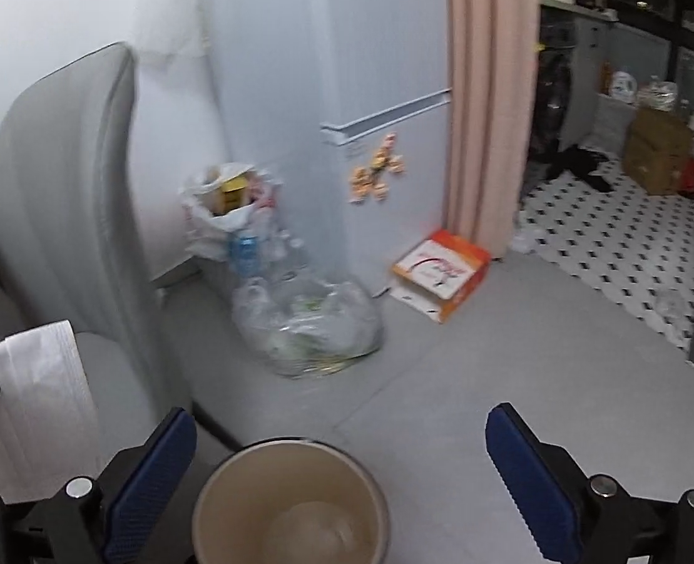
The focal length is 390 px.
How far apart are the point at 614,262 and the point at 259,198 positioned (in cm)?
134.3

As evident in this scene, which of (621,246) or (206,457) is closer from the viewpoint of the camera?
(206,457)

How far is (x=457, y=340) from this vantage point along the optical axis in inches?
42.12

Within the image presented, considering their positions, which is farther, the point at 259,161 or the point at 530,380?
the point at 259,161

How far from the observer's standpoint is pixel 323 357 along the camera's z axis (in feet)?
3.217

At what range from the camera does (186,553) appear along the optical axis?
657 millimetres

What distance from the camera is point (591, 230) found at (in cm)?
141.7

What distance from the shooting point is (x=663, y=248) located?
131.1 centimetres

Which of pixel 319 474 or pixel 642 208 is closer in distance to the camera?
pixel 319 474

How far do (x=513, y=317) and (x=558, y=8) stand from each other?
4.294 ft

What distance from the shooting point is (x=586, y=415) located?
2.751 feet

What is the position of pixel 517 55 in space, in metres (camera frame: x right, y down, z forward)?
(0.431, -0.577, 0.782)

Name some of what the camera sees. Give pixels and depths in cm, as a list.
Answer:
- fridge (371,59): 73.6 cm
- orange box (440,275): 111.8 cm
- cream-lined bin (291,522): 56.8 cm
- mask (39,403): 15.0 cm
- white bag (227,215): 98.1 cm

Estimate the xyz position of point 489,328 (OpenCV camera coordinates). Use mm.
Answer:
(427, 137, 1090)

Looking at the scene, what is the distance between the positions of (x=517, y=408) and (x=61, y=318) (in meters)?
1.063

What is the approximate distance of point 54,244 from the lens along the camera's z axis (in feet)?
1.646

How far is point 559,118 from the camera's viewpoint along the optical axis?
1.509 m

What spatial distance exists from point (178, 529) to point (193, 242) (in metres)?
0.783
